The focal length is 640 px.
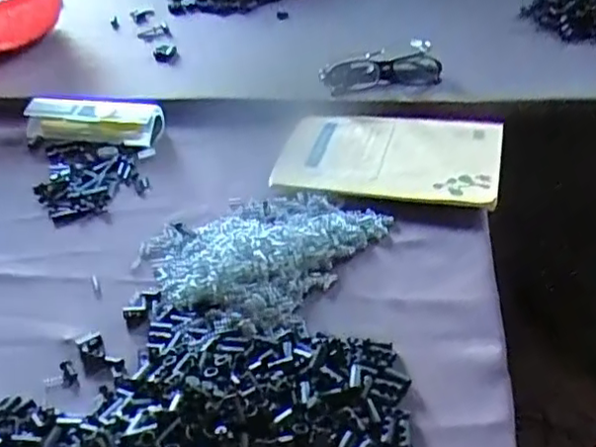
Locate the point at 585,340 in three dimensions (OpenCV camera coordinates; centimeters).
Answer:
(44.2, 18.0, 98.3)

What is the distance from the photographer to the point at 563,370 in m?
0.978

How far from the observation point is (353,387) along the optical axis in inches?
16.66

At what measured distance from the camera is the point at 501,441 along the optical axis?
39.9 centimetres

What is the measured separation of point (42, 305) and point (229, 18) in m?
0.473

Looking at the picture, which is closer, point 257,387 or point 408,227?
point 257,387

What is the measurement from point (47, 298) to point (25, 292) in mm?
25

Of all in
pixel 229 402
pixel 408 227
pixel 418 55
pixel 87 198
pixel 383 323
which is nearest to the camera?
pixel 229 402

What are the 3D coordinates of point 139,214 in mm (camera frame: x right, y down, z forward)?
(-155, -9, 627)

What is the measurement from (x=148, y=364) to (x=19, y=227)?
0.795 ft

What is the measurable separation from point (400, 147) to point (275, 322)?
24.9cm

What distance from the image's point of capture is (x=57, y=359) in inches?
18.77

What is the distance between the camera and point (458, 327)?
0.474 meters

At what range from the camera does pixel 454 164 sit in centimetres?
61.0

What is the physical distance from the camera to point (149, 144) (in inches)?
28.63

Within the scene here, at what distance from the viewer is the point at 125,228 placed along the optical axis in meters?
0.605

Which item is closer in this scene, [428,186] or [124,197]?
[428,186]

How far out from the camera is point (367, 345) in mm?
459

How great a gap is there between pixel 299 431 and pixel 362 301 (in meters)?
0.134

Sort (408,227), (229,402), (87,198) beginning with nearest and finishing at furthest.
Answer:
(229,402) → (408,227) → (87,198)

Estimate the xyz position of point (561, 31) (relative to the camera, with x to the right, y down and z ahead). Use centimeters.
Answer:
(33.1, -24.1, 80.3)

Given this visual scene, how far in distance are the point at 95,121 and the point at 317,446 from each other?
0.461 m

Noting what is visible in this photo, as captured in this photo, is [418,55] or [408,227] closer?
[408,227]
